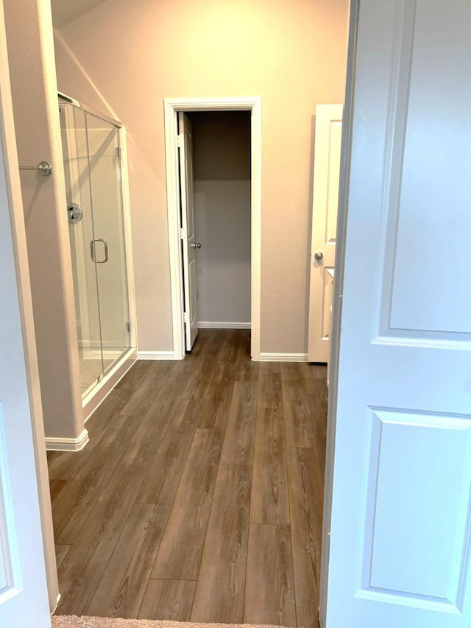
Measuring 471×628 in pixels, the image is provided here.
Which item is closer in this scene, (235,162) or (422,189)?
(422,189)

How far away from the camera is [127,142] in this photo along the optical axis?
3.82 m

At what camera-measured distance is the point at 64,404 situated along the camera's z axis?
263 centimetres

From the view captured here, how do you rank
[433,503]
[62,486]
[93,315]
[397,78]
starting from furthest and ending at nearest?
[93,315], [62,486], [433,503], [397,78]

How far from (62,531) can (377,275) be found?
173 cm

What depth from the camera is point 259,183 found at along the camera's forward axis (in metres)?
3.80

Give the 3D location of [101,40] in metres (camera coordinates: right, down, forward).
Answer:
(-1.04, -2.12, 3.62)

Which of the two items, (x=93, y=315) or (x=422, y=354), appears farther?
(x=93, y=315)

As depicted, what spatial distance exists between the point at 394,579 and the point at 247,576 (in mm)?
608

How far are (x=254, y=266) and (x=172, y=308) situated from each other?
0.81 meters

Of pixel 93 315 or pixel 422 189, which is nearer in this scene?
pixel 422 189

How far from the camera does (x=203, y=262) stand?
5137mm

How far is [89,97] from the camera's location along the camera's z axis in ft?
12.2

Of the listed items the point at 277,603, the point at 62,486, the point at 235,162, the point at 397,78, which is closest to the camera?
the point at 397,78

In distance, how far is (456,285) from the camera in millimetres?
1191

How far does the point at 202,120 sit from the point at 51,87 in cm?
274

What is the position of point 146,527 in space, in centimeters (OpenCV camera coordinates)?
(-39, 94, 204)

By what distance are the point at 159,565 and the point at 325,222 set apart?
2.79 meters

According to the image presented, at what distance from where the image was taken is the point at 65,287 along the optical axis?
247 cm

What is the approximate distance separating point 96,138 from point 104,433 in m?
2.13

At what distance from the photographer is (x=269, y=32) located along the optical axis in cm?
356

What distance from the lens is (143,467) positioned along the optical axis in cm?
251

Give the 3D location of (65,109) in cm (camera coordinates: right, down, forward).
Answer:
(-107, -129, 293)
